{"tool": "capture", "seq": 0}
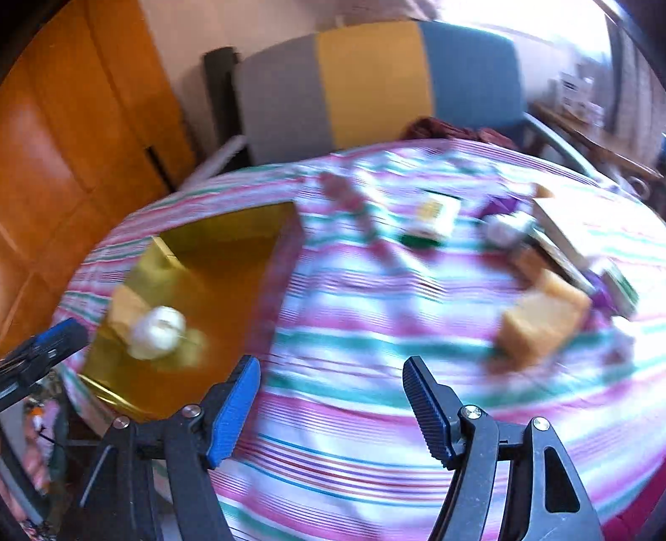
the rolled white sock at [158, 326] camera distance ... 0.228 m.
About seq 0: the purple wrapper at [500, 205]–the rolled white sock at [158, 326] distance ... 0.417 m.
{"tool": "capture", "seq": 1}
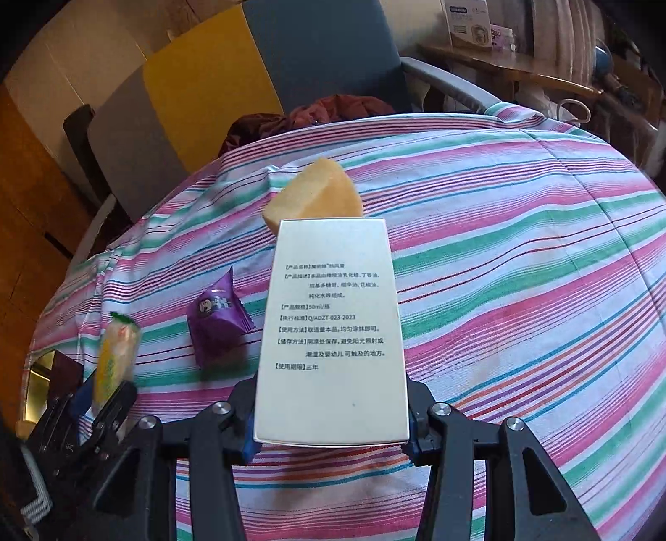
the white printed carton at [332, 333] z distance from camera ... 0.088 m.
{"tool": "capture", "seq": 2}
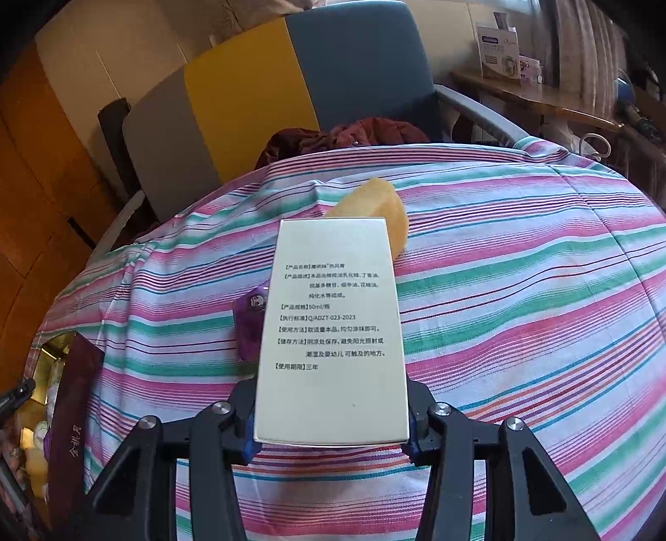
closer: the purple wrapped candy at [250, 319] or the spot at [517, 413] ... The spot at [517, 413].
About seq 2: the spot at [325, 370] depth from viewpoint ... 0.080 m.
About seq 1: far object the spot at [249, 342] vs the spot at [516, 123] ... The spot at [516, 123].
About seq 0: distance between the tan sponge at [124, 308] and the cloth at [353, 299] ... 0.285 m.
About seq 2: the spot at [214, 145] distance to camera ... 0.723 m.
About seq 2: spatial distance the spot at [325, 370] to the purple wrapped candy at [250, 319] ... 0.108 m.
